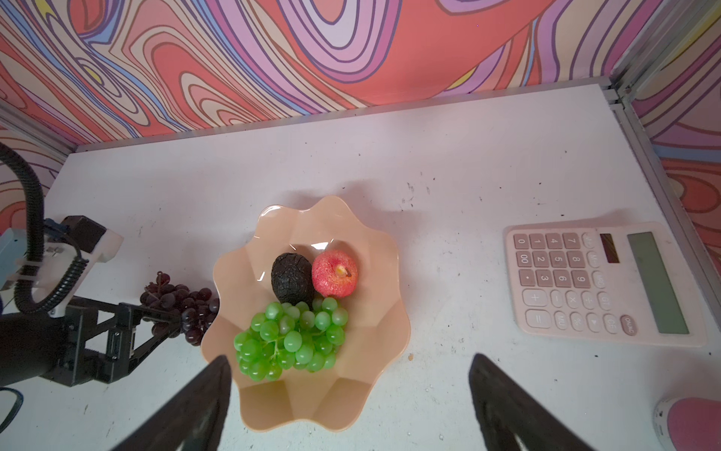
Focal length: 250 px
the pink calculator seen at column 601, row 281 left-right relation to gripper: right
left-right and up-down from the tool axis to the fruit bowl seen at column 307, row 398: left 5 centimetres, down 21 centimetres
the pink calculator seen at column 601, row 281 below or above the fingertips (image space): above
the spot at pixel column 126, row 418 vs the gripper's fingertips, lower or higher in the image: lower
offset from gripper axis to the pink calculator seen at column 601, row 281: right 29 centimetres, down 10 centimetres
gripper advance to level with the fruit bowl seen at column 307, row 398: 11 centimetres
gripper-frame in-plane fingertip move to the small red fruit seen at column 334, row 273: left 2 centimetres, down 11 centimetres
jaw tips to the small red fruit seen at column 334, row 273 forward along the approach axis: 20 centimetres
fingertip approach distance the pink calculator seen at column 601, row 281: 18 centimetres
